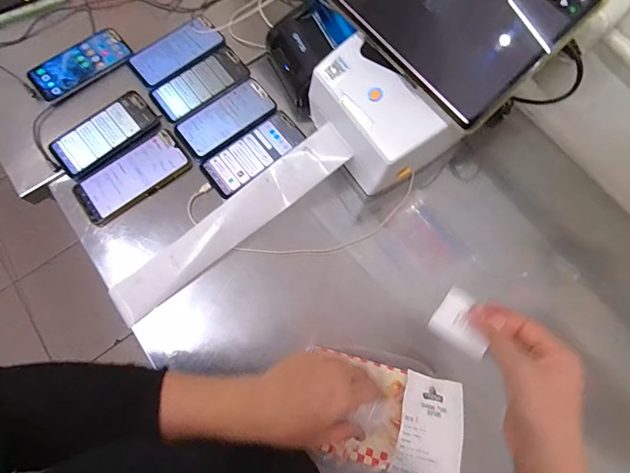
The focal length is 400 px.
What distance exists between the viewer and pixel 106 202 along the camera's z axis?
576 millimetres

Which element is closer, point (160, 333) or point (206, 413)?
point (206, 413)

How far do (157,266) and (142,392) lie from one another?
0.739ft

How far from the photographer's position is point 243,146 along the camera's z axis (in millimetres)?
616

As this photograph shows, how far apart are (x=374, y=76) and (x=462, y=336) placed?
12.44 inches

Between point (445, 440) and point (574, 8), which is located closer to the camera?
point (574, 8)

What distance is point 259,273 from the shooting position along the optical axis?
57.9cm

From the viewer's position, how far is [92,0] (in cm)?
67.4

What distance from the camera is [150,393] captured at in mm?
372

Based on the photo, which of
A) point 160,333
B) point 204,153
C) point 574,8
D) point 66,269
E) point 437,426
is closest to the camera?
point 574,8

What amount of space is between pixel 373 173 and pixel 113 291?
40.6 centimetres

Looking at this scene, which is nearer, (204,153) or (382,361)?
(382,361)

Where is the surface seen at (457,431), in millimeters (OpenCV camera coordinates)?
(163, 223, 487)

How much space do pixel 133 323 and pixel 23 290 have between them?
1188 millimetres

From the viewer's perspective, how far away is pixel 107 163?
592 millimetres

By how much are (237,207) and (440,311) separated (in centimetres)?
31.3

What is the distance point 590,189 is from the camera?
689mm

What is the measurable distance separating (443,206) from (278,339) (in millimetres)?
730

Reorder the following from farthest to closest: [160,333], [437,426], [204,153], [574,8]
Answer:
[204,153] > [160,333] > [437,426] > [574,8]

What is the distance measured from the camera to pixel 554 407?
332mm

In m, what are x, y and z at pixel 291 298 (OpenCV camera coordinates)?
(-0.036, 0.088, 0.577)

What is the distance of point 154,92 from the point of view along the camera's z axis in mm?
625

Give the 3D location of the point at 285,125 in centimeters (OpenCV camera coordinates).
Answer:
(-4.9, -18.1, 63.0)
